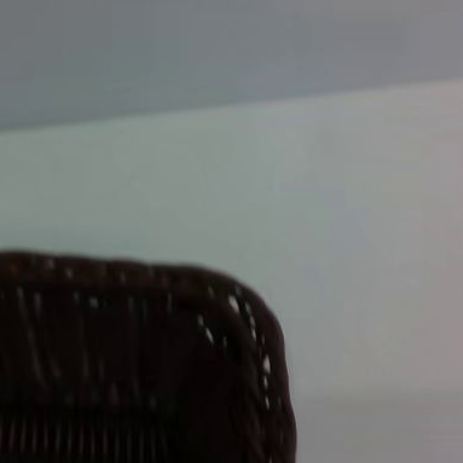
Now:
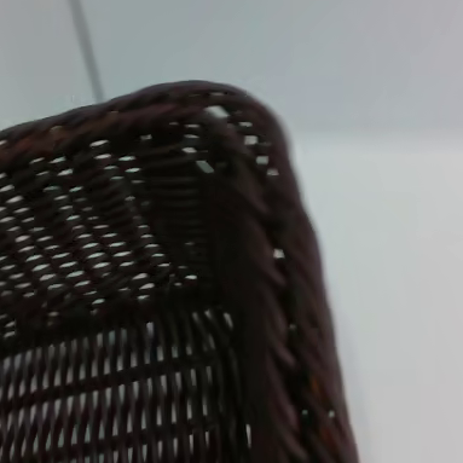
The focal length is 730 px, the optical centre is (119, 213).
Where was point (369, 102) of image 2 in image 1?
[138, 89]
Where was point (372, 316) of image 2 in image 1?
hidden
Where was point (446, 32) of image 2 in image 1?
[187, 25]
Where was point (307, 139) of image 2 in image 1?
[93, 128]
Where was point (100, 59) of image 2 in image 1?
out of view
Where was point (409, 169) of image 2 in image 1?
[177, 145]
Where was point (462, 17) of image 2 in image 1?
[196, 12]
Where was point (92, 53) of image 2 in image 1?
out of view
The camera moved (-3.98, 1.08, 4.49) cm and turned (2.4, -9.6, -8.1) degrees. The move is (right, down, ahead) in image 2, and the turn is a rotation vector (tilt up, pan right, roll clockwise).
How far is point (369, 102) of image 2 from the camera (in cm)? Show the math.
Same point in image 1: (138, 89)
Lens distortion: small
With the camera's turn undone = (138, 89) rotated by (-2.4, 9.6, 8.1) degrees = (277, 131)
Shift in x = 277 - 369 = -92 px
Pixels from centre = 277 - 119 = 158 px
Depth = (focal length * move right - pixels from centre * move ahead) / shift = (730 * (-3.98) - 158 * 4.49) / (-92) = (-2905.4 - 709.42) / (-92) = -3614.82 / (-92) = 39.3 cm
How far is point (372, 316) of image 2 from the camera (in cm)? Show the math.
Same point in image 1: hidden, so can't triangulate
Depth by eye ~ 33.5 cm
